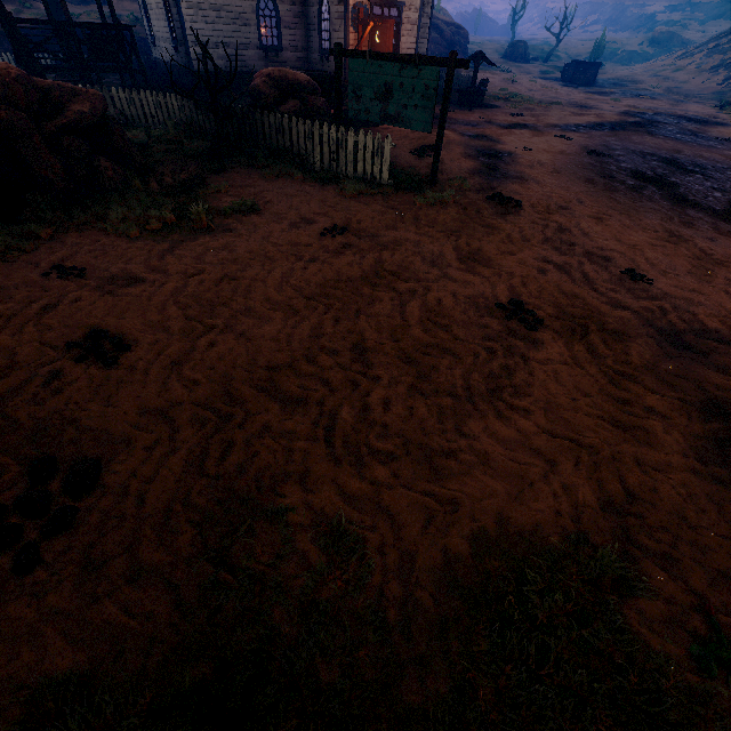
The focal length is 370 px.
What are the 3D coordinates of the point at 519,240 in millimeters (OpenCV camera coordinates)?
(2660, -2165, 6328)

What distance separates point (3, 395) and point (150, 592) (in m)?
2.45

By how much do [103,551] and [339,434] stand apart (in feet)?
5.72

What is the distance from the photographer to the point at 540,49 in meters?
57.5

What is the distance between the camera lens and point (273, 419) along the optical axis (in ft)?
10.4

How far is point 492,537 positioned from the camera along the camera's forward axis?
249 centimetres

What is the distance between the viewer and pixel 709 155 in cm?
1282

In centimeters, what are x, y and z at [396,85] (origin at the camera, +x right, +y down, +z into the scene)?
(68, -611, 797)

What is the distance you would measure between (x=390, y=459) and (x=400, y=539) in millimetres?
632

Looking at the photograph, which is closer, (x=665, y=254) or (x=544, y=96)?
(x=665, y=254)

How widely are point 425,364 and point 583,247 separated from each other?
4.44m

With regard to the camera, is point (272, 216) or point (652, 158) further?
point (652, 158)

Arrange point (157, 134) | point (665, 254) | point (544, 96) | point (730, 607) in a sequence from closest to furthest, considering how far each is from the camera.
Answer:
1. point (730, 607)
2. point (665, 254)
3. point (157, 134)
4. point (544, 96)

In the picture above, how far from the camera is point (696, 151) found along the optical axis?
43.5 feet

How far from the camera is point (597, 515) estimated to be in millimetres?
2625

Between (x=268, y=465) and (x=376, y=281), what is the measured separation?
3089 millimetres

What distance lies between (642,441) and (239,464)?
3426mm

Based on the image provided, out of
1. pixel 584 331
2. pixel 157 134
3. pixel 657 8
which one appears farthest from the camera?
pixel 657 8

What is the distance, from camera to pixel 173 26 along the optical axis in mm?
17406

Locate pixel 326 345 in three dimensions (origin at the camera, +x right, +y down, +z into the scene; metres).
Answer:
(-0.43, -0.22, 3.96)

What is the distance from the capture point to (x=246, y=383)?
138 inches

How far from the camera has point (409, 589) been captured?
225cm

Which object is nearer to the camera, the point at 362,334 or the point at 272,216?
the point at 362,334
